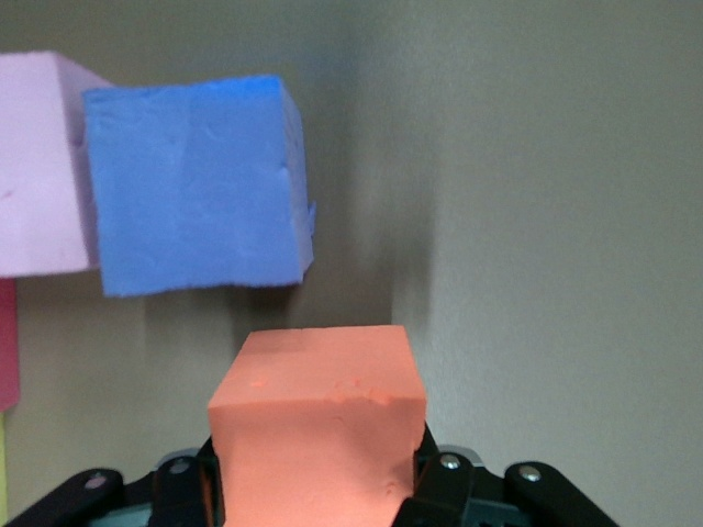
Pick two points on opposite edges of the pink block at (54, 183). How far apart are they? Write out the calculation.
Real size: about 6.4 cm
Edge pixels: (54, 53), (54, 272)
Apparent size = 272 - 53 = 219 px
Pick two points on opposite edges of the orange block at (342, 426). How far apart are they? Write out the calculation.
Real size: about 5.9 cm
Edge pixels: (211, 426), (423, 426)
Apparent size = 423 - 211 = 212 px
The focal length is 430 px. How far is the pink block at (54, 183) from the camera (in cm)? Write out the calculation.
Depth = focal length * real size / apparent size = 430 * 6.4 / 219 = 12.6 cm
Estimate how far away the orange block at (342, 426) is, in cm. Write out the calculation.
Depth = focal length * real size / apparent size = 430 * 5.9 / 212 = 12.0 cm
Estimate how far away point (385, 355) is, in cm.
14.8
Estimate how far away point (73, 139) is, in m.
0.125
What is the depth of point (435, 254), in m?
0.188
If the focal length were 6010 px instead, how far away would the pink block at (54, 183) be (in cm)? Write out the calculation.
Depth = focal length * real size / apparent size = 6010 * 6.4 / 219 = 175.6 cm
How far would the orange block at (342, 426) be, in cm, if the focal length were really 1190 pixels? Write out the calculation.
Depth = focal length * real size / apparent size = 1190 * 5.9 / 212 = 33.1 cm
